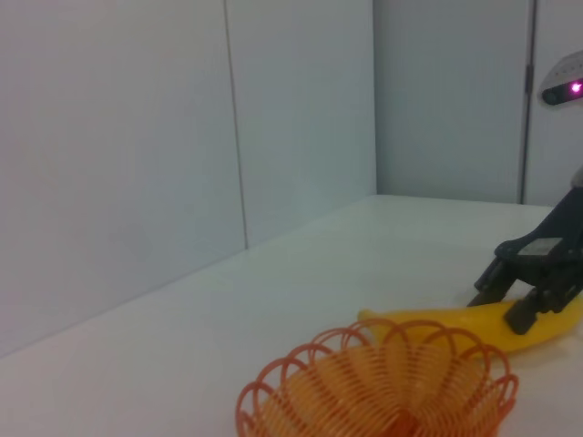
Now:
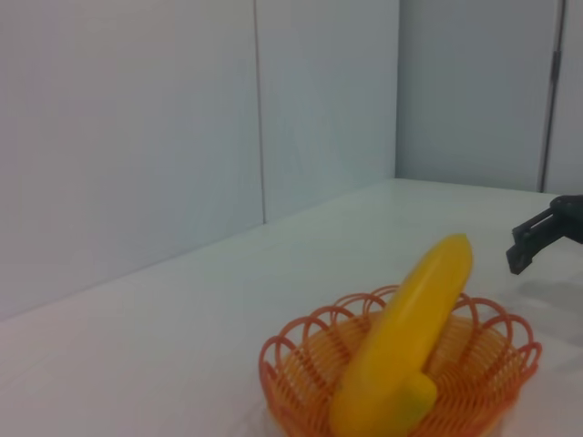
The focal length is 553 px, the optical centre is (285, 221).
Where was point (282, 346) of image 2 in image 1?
[260, 392]
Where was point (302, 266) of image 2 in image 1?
[284, 293]
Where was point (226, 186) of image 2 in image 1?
[205, 214]
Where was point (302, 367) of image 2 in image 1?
[281, 411]
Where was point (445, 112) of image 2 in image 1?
[423, 127]
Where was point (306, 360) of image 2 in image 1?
[285, 404]
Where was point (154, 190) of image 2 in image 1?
[132, 224]
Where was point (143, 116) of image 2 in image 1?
[117, 151]
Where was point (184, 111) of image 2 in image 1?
[159, 143]
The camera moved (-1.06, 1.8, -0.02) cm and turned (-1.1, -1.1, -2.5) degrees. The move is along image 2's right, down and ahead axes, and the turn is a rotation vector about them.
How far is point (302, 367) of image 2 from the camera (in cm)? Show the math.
Same point in image 1: (281, 411)
Lens distortion: small
With the camera's turn undone = (281, 411) rotated by (1.1, 1.1, 2.5) degrees = (284, 399)
Disparity in y = 399 - 367 = 32 px
Pixels from centre = 399 - 221 = 178 px
Depth = (focal length · move down - pixels from centre · move ahead) / disparity = (553 · 1.8 - 178 · (-0.02)) / 32 = (995.4 - (-3.56)) / 32 = 998.96 / 32 = 31.2 cm
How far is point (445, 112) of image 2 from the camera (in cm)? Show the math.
Same point in image 1: (423, 127)
Lens distortion: small
With the camera's turn undone = (423, 127) rotated by (1.1, 1.1, 2.5) degrees = (439, 122)
Disparity in y = 122 - 112 = 10 px
Pixels from centre = 122 - 221 = -99 px
Depth = (focal length · move down - pixels from centre · move ahead) / disparity = (553 · 1.8 - (-99) · (-0.02)) / 10 = (995.4 - 1.98) / 10 = 993.42 / 10 = 99.3 cm
